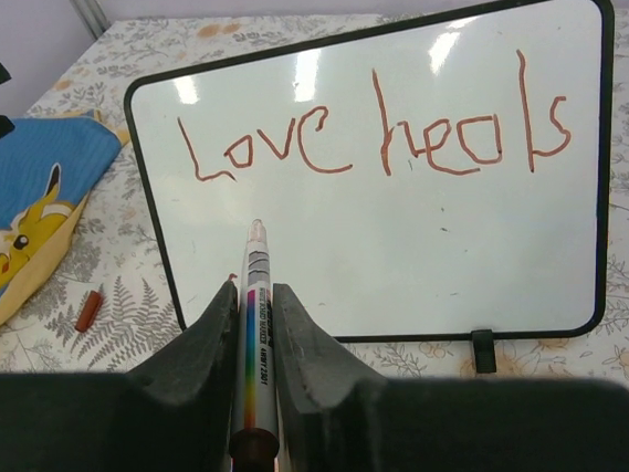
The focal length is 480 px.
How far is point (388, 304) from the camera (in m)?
0.34
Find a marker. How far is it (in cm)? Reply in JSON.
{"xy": [253, 440], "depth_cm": 9.2}
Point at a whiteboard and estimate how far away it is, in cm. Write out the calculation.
Pixel: (439, 233)
Endpoints: (161, 247), (608, 152)
Apparent span = sqrt((608 - 161)**2 + (247 - 152)**2) = 457 px
True span ~ 29.7 cm
Distance from the camera = focal length * true span / apparent span = 480 * 29.7 / 457 = 31.2 cm
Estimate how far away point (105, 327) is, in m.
0.46
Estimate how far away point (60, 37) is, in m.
0.85
